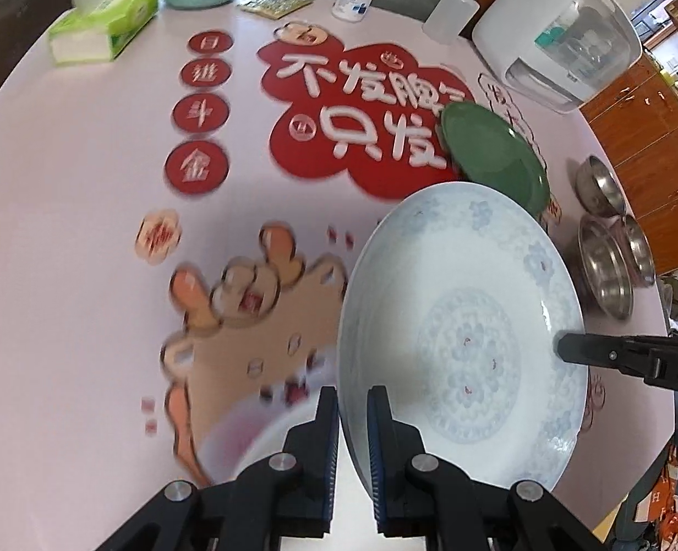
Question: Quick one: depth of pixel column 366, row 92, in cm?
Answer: That's 35.5 cm.

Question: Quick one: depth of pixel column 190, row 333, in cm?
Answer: That's 21.3 cm.

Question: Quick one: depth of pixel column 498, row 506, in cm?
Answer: That's 5.9 cm.

